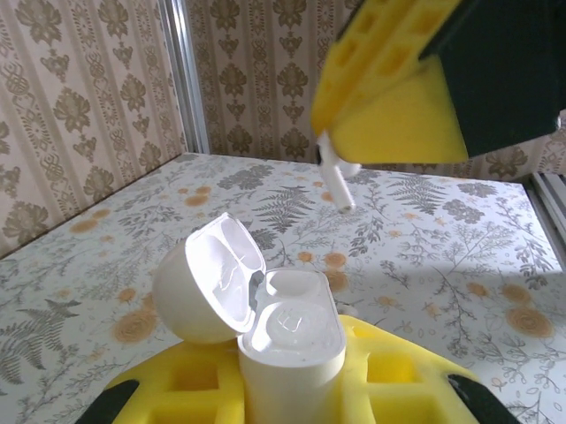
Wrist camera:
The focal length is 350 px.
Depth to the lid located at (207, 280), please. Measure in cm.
6.3cm
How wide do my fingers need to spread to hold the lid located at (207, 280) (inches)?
0.8in
